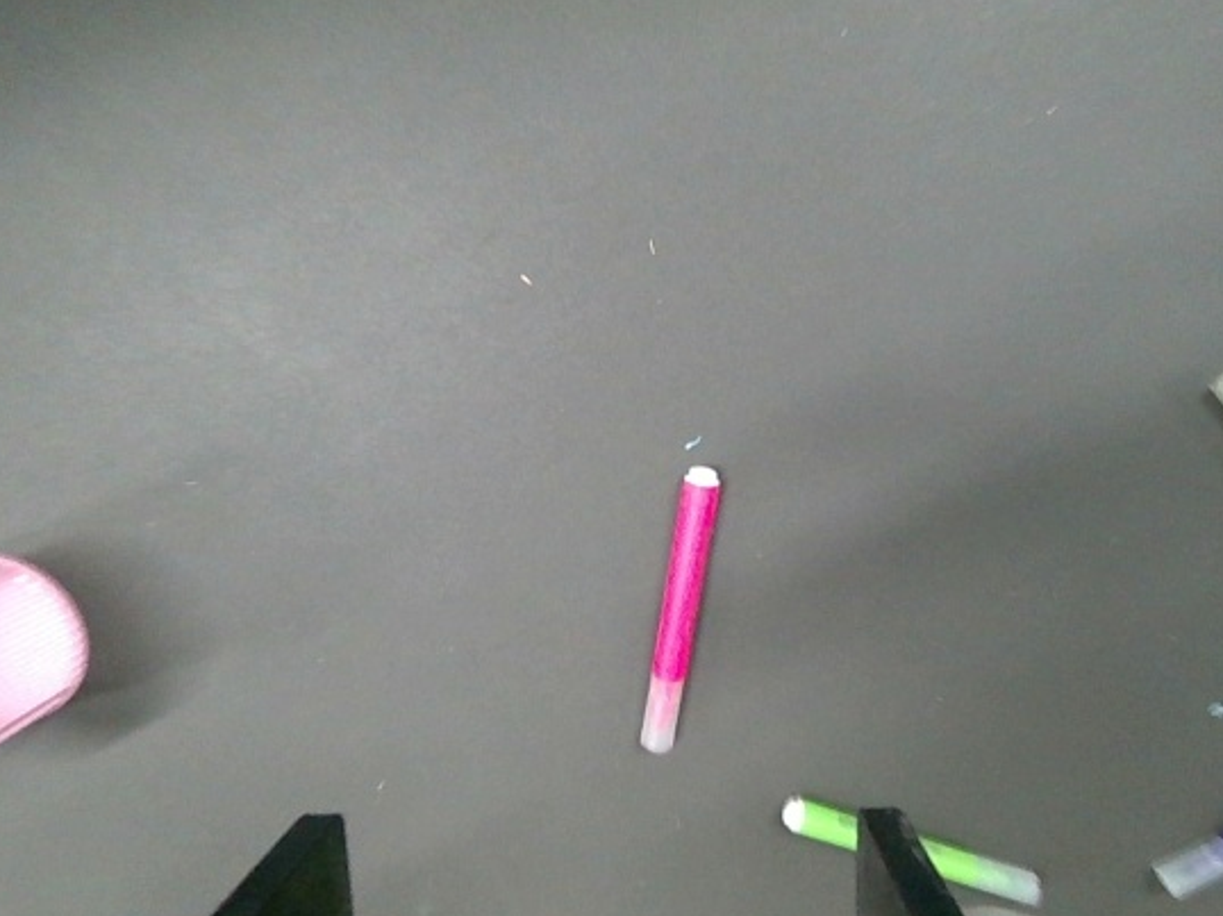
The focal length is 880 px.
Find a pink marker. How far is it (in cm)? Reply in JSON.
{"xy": [696, 510], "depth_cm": 39.1}
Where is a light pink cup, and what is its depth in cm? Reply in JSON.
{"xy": [5, 630], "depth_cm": 39.7}
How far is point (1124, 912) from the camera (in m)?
0.451
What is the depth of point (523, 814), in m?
0.430
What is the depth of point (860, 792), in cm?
43.2
